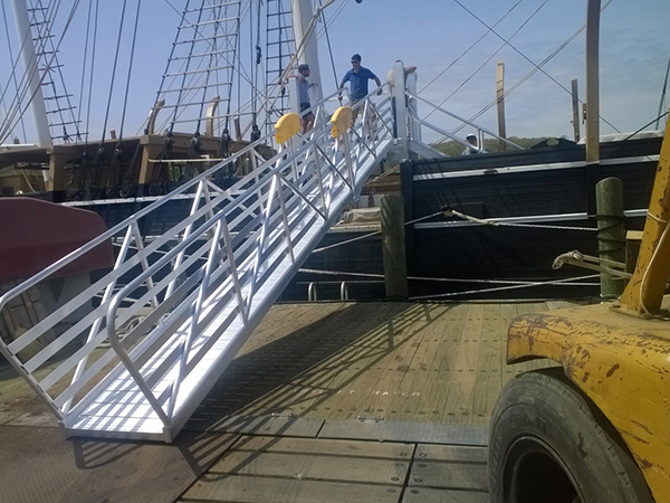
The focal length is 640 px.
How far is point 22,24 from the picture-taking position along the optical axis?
15.3 metres

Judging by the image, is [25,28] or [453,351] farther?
[25,28]

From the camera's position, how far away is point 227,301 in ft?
15.6

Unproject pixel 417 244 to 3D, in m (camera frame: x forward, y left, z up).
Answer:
(8.71, -1.10, 0.10)

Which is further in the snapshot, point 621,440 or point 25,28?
point 25,28

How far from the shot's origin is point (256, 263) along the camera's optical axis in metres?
5.07

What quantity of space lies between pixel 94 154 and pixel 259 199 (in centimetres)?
810

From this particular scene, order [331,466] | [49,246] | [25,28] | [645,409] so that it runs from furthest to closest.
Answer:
1. [25,28]
2. [49,246]
3. [331,466]
4. [645,409]

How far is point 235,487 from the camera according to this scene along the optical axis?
3.09 metres

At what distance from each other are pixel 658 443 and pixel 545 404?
0.43 meters

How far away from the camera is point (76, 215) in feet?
23.8

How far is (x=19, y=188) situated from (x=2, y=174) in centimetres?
92

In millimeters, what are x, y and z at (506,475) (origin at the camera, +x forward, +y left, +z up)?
(2133, -561, -735)

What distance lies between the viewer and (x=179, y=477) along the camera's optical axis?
10.6ft

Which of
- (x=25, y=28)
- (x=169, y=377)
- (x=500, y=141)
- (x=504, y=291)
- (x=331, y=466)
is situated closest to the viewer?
(x=331, y=466)

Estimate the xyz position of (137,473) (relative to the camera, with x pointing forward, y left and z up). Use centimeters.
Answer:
(331, 103, -116)

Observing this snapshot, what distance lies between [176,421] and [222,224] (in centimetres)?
139

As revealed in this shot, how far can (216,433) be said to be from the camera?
151 inches

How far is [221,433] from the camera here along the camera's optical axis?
383 centimetres

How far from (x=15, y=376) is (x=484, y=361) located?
389 cm

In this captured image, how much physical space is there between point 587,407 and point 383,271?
7.02 meters

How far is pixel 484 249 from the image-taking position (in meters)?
8.45

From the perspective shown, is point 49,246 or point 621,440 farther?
point 49,246
